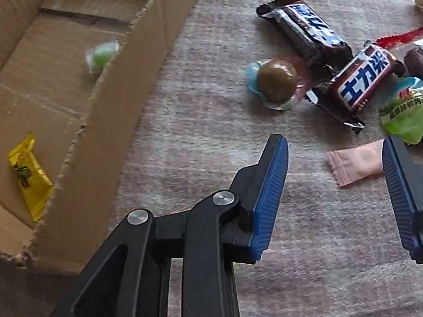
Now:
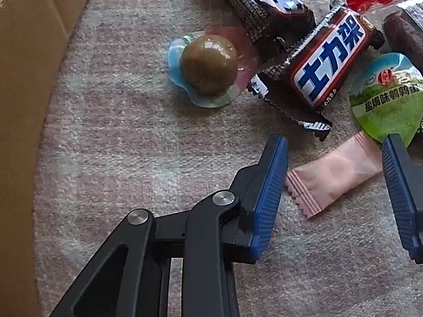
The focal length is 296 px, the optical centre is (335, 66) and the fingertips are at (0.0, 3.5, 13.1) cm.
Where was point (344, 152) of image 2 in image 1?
[372, 146]
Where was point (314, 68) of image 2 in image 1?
[352, 84]
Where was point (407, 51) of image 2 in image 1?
[421, 75]
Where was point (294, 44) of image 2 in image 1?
[337, 69]
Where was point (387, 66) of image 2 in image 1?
[406, 86]
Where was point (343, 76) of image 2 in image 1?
[372, 90]
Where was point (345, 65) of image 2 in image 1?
[375, 84]
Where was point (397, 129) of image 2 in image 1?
[412, 129]
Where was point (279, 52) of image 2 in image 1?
[327, 75]
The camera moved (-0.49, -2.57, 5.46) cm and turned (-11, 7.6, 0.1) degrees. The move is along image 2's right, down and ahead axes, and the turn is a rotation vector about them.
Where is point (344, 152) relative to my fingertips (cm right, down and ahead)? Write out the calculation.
In image 1: (372, 146)
Lens distortion: small
Without the rotation = (372, 146) rotated by (11, -7.6, -0.1) degrees = (332, 87)
Disparity in y = 87 - 152 = -65 px
Pixels from centre = 87 - 66 = 21 px
Depth = (focal length * move down - pixels from centre * move ahead) / disparity = (296 * (-2.57) - 21 * 5.46) / (-65) = (-760.72 - 114.66) / (-65) = -875.38 / (-65) = 13.5 cm
Right of the camera ≈ 0.4 cm
Down from the camera ≈ 4.1 cm
From the fingertips = (right, down, depth) - fingertips = (0.4, 4.1, 13.5) - (0.0, 3.5, 13.1) = (0.4, 0.6, 0.4) cm
Between the fingers? yes
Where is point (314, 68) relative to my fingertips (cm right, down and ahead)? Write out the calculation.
In image 1: (352, 84)
Lens distortion: small
Without the rotation = (352, 84) rotated by (11, -7.6, -0.1) degrees = (313, 27)
Disparity in y = 27 - 68 = -41 px
Pixels from centre = 27 - 66 = -39 px
Depth = (focal length * move down - pixels from centre * move ahead) / disparity = (296 * (-2.57) - (-39) * 5.46) / (-41) = (-760.72 - (-212.94)) / (-41) = -547.78 / (-41) = 13.4 cm
Right of the camera = (x - centre x) * depth / focal length = (314 - 335) * 13.4 / 296 = -1.0 cm
Down from the camera = (y - centre y) * depth / focal length = (68 - 66) * 13.4 / 296 = 0.1 cm
From the fingertips = (right, down, depth) - fingertips = (-1.0, 0.1, 13.4) - (0.0, 3.5, 13.1) = (-1.0, -3.4, 0.3) cm
Between the fingers? no
